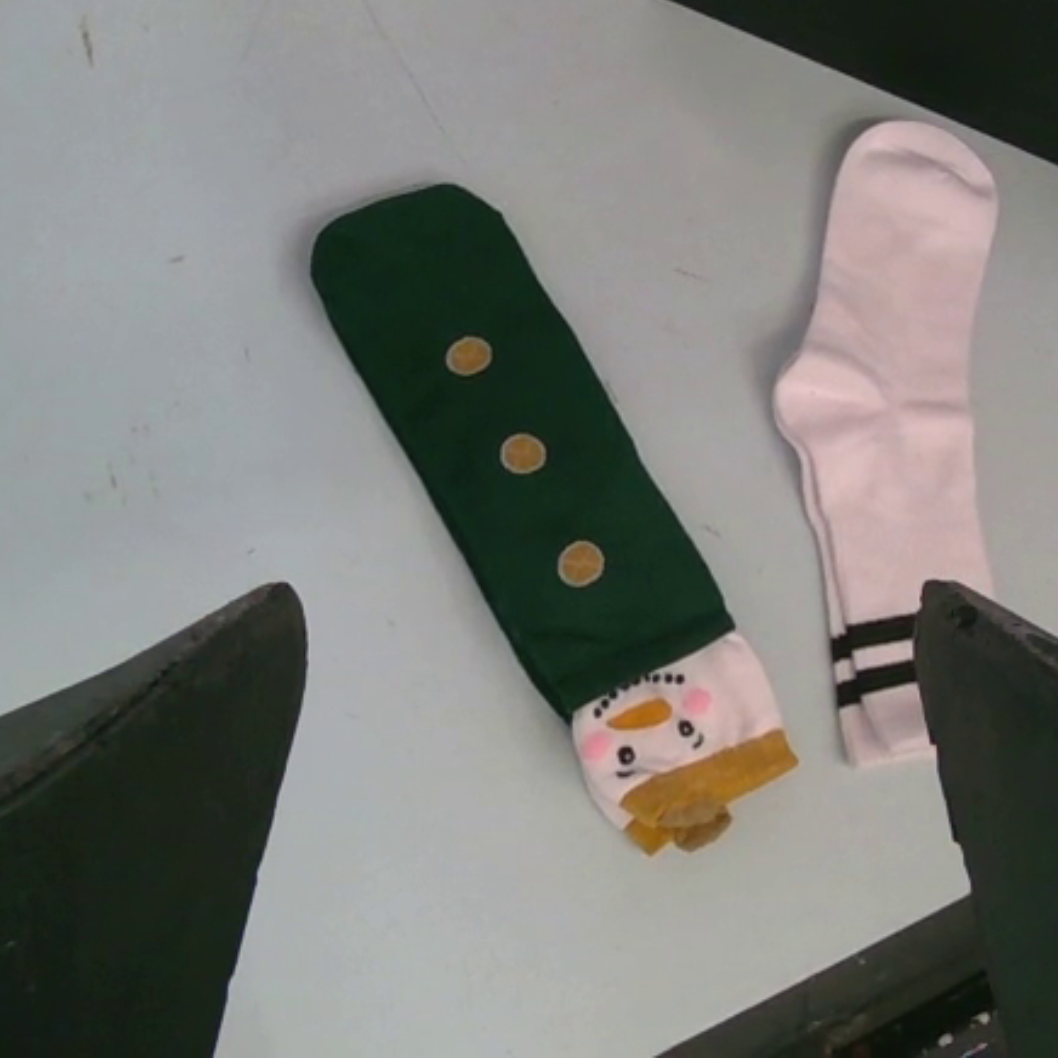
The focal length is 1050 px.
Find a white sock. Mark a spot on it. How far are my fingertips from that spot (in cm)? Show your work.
Where the fingertips would meet: at (608, 604), depth ≈ 14.9 cm
White sock: at (874, 384), depth ≈ 44.5 cm
Forward = object depth − fingertip depth = 44.5 − 14.9 = 29.6 cm
Right of the fingertips ≈ 11.1 cm
Down from the fingertips ≈ -5.8 cm
Distance = √(forward² + right² + down²) = √(29.6² + 11.1² + (-5.8)²) = 32.1 cm
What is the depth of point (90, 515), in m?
0.365
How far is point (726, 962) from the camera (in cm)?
38.0
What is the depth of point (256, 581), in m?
0.373
